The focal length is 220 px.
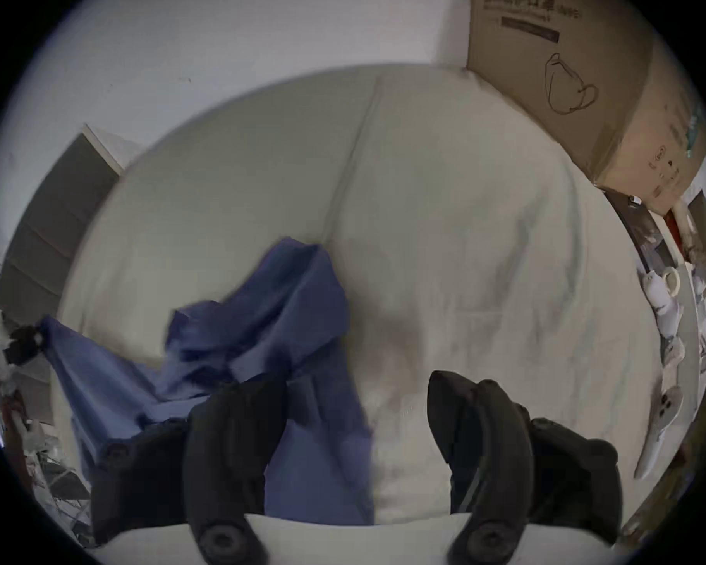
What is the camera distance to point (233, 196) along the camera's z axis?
0.210 metres

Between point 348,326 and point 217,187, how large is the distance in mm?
238

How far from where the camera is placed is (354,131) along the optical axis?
0.751 feet

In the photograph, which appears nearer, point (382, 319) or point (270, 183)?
point (382, 319)

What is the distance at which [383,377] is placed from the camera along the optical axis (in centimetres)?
12.3

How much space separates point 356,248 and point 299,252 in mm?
43

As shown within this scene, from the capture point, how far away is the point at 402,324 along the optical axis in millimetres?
135

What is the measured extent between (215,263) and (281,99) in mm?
388

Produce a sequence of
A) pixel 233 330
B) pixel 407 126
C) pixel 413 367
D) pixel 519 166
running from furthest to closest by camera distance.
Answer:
pixel 407 126
pixel 519 166
pixel 233 330
pixel 413 367

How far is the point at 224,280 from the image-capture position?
0.166m

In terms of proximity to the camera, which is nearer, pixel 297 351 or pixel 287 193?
pixel 297 351

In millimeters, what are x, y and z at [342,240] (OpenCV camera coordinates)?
(-8, -32, 165)

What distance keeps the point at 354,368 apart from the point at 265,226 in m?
0.142

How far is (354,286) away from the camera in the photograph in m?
0.149

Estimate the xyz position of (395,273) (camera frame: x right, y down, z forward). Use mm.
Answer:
(29, -7, 149)

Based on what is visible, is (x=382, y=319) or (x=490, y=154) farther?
(x=490, y=154)

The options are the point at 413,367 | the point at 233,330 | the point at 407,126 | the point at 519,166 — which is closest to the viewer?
the point at 413,367

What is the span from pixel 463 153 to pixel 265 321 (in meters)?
0.252

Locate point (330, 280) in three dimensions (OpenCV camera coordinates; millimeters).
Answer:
(-15, -1, 148)

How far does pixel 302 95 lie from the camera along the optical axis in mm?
320

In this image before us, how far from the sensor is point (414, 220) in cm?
16.4

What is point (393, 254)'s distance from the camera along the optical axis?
0.508ft

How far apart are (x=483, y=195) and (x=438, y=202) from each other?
0.048 m
